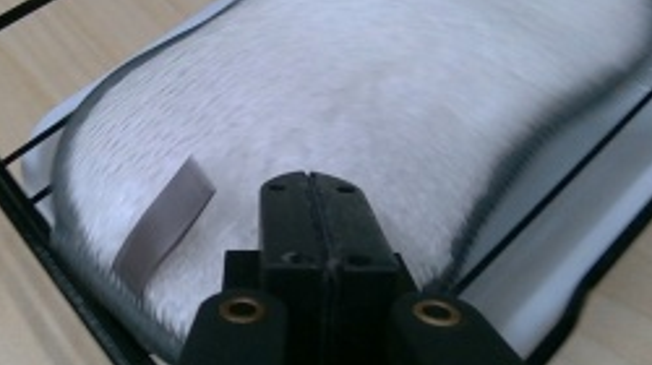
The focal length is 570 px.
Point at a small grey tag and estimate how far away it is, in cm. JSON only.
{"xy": [168, 220], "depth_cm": 9.7}
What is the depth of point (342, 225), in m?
0.084
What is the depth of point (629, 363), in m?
0.141
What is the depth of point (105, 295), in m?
0.098
